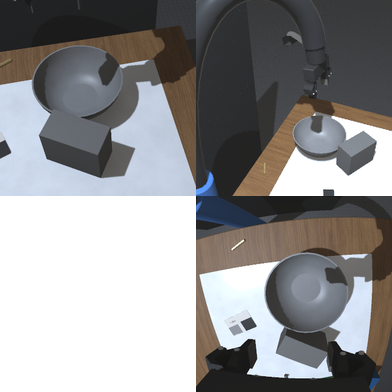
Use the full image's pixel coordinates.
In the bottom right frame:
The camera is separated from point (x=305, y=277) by 35.1 cm.
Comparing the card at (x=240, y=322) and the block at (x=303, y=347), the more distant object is the card.
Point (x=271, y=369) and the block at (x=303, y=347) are 20.8 cm apart.
